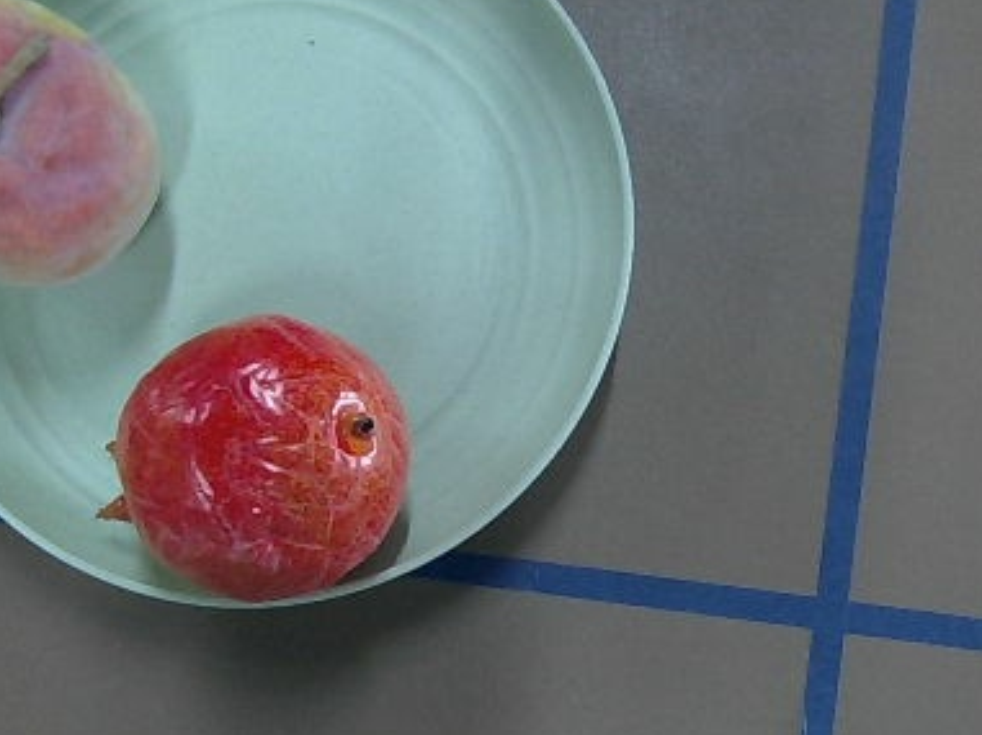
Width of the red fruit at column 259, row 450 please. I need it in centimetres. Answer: 7.7
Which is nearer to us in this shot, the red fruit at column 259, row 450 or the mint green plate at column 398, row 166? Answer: red fruit
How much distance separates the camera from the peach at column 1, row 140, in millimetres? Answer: 320
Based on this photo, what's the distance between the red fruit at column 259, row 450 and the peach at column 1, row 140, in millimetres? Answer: 111
